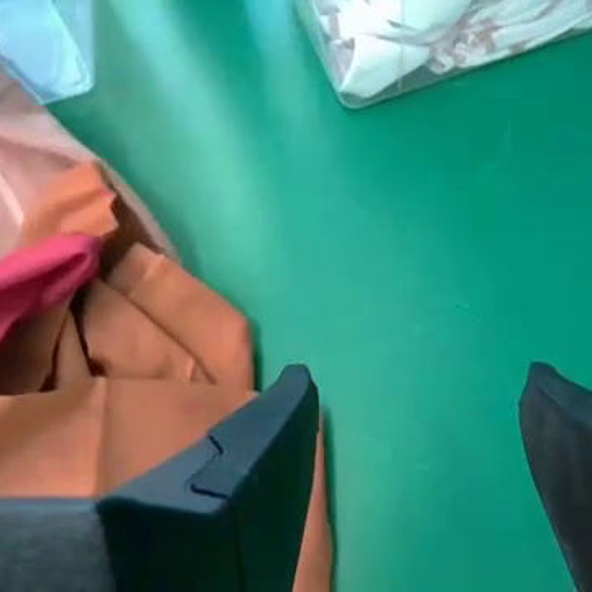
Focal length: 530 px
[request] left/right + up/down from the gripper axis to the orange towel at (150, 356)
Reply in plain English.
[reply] Go 10.3 centimetres to the left and 4.3 centimetres down.
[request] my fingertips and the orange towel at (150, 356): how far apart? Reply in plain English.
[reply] Looks like 15.6 centimetres.
